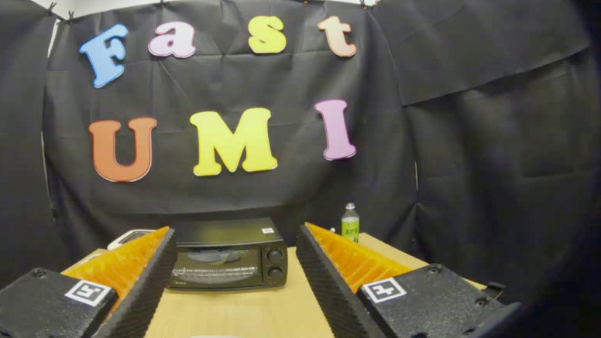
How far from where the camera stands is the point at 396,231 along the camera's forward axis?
1211 mm

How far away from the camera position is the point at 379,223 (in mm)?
1194

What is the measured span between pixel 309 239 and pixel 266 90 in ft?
3.55

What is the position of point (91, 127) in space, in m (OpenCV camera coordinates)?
(-0.895, -0.185, 0.816)

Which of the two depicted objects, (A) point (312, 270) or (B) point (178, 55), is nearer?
(A) point (312, 270)

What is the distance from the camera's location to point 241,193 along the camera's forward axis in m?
1.00

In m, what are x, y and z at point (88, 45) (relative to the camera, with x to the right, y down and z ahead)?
(-1.048, -0.712, 0.800)

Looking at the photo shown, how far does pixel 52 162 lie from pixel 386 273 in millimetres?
1265

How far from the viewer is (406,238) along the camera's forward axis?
1.22 meters

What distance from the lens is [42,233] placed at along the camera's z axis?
61.3 cm

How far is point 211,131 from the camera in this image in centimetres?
101.1

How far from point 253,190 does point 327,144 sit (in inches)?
15.53

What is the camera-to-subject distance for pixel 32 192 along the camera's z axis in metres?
0.60

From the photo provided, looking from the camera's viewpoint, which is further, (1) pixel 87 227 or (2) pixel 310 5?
(2) pixel 310 5

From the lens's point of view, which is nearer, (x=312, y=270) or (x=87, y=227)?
(x=312, y=270)

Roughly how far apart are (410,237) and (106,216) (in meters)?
1.45

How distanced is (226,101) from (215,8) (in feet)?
2.10

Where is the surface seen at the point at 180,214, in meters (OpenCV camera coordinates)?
(-0.459, 0.221, 0.913)

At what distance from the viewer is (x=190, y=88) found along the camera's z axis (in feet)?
3.27

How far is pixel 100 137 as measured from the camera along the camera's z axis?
830 millimetres

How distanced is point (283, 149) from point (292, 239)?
1.449 ft
